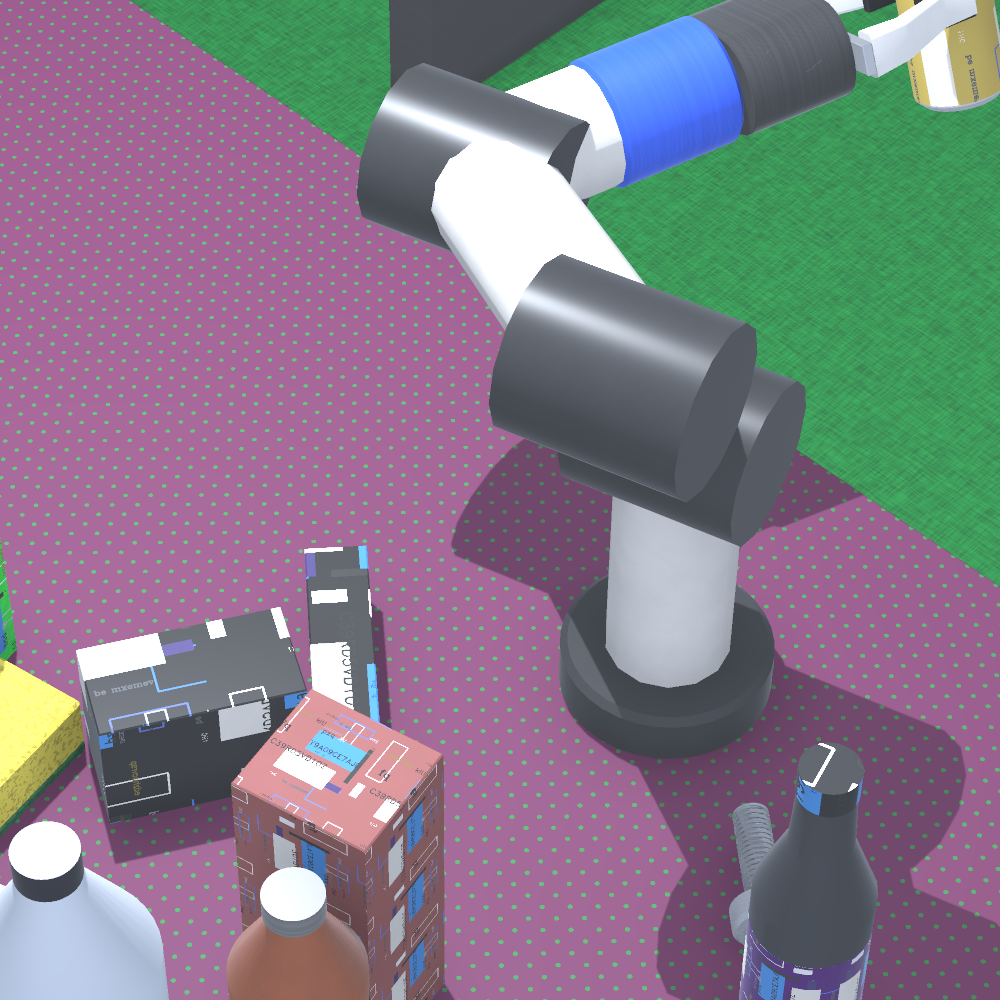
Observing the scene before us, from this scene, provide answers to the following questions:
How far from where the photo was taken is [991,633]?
1.884 m

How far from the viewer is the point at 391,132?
1.743 metres

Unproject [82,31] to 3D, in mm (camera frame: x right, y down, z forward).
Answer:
(-277, -311, 2227)

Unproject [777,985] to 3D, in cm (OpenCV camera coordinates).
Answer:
(13.3, 23.3, 161.1)

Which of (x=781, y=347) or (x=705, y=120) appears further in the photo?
(x=781, y=347)

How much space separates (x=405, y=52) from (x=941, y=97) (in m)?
1.685

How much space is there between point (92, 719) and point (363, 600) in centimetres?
17.1

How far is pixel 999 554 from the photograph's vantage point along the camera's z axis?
3.121 meters

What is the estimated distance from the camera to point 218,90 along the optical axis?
7.181ft

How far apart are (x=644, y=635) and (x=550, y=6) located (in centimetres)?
189.3

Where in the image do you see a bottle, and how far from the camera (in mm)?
(813, 891), 1563 mm

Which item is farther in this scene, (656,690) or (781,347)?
(781,347)

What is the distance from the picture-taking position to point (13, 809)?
1.780m

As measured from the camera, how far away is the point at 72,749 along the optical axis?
1.809 metres

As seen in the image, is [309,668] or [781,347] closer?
[309,668]

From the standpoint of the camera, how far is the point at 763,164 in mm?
3482

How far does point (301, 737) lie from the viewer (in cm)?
158.6

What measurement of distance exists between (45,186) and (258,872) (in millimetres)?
662
